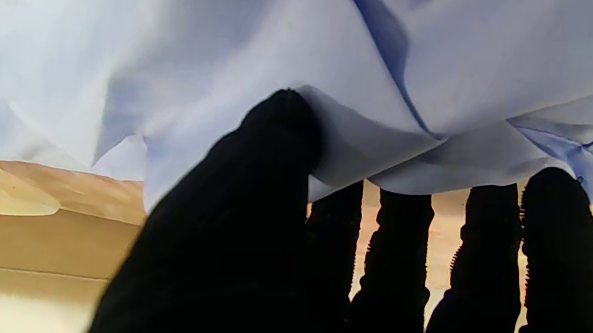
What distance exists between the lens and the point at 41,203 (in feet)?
1.539

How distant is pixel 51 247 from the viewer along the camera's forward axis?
1.446 ft

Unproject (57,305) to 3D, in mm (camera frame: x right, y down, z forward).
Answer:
(-219, 129, 384)

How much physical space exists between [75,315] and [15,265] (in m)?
0.111

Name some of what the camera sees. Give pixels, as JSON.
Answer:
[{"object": "shirt", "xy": [349, 28]}]

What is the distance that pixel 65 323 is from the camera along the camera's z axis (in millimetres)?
375

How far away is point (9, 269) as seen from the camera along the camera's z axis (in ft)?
1.411

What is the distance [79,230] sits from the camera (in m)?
0.449

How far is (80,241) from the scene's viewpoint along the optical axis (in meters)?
0.436

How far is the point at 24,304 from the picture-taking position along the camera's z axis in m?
0.396

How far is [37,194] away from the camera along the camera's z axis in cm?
45.8

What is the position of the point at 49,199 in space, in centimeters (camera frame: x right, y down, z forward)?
(-26.7, 3.5, 45.2)
